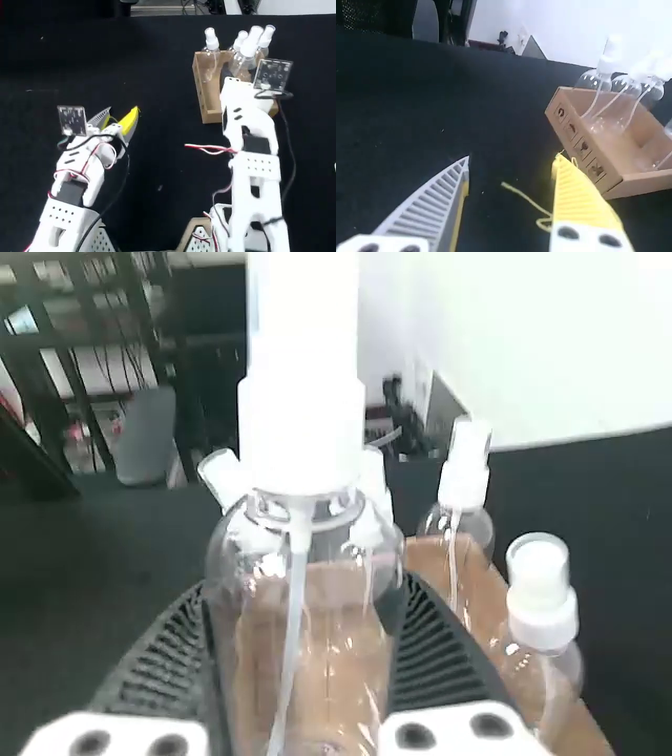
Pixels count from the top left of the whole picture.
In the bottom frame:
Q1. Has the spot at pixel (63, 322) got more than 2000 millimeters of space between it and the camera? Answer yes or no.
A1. No.

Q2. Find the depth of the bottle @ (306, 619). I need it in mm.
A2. Approximately 103 millimeters.

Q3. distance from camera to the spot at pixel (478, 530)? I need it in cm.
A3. Approximately 23.8 centimeters.

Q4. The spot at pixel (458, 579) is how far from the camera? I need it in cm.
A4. Approximately 26.3 centimeters.

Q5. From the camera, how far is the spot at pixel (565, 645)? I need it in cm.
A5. Approximately 17.2 centimeters.

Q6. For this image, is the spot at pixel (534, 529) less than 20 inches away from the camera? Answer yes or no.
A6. Yes.

